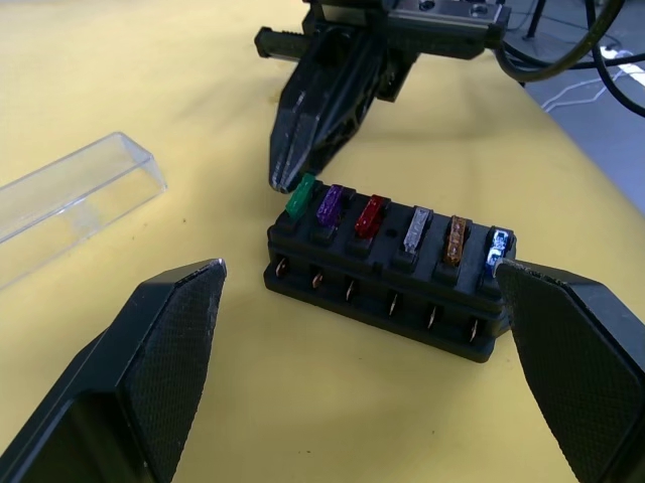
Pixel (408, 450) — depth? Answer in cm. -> 12.2 cm.
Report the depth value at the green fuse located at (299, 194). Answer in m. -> 0.151 m.
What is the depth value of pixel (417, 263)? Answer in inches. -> 5.4 in.
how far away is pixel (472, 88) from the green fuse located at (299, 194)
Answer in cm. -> 17.5 cm.
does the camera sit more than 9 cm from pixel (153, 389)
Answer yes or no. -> No.
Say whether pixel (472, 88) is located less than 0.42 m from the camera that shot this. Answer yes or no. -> Yes.
